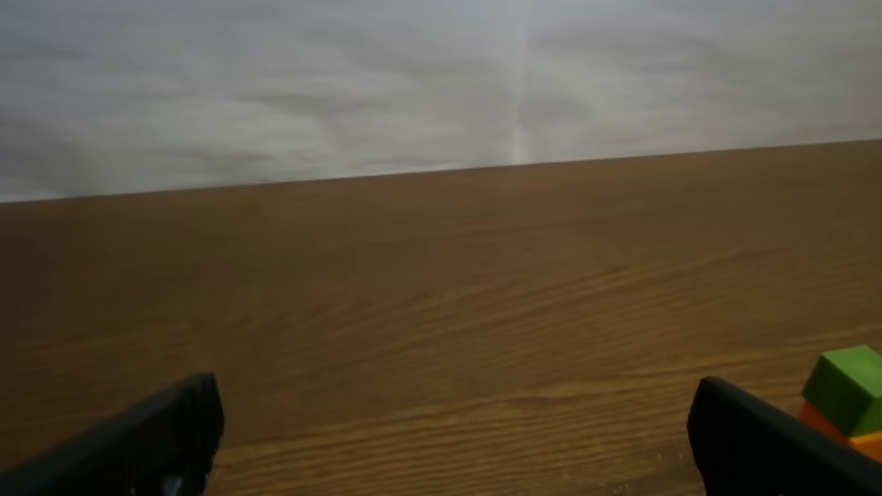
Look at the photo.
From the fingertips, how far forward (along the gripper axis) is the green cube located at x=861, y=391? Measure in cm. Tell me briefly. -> 9.9cm in the pointing direction.
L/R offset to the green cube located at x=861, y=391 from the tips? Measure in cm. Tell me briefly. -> About 17.6cm right.
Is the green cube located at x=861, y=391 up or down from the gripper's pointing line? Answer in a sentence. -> Shift down.
